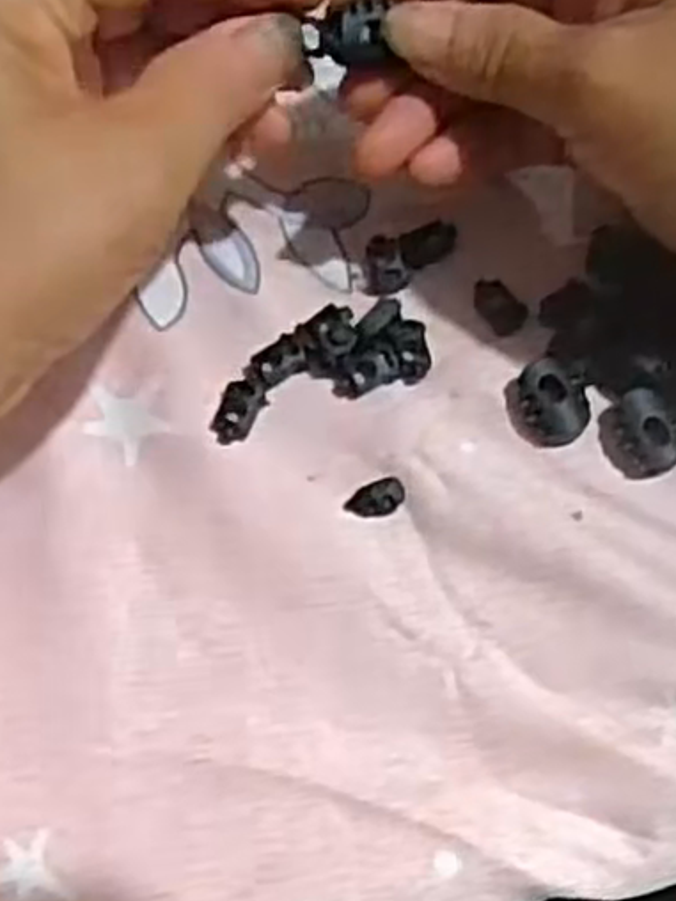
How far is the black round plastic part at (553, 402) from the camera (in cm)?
31.9
